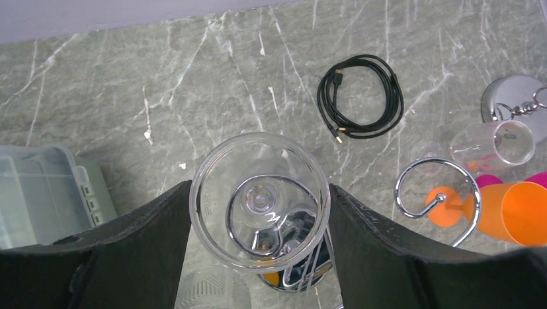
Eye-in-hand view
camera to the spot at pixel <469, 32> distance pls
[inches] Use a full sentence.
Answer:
From where the picture was taken, the spot at pixel <469, 32> is about 22.7 inches away.
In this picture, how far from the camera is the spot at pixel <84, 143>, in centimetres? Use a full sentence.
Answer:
The distance between the lens and the spot at pixel <84, 143> is 48.0 centimetres.
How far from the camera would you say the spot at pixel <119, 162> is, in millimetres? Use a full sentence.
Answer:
The estimated depth of the spot at pixel <119, 162> from the camera is 482 millimetres.
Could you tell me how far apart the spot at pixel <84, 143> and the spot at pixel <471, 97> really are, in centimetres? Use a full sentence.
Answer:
The vector from the spot at pixel <84, 143> to the spot at pixel <471, 97> has a length of 72.5 centimetres.
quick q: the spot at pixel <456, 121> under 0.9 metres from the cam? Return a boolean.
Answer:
true
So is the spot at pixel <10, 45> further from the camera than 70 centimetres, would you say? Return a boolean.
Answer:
false
